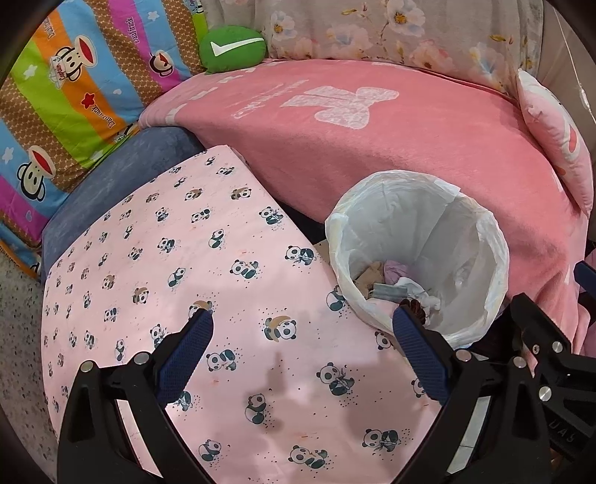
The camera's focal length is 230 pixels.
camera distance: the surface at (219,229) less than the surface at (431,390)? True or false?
false
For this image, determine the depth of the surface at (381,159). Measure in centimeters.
approximately 33.5 cm
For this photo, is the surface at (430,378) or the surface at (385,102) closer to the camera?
the surface at (430,378)
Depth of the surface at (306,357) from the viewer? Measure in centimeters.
approximately 20.7 cm
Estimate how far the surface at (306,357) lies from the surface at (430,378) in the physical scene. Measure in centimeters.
approximately 16.0 cm
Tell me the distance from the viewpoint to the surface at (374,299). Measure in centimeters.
approximately 40.3 cm
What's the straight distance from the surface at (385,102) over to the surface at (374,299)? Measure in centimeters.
approximately 42.6 cm
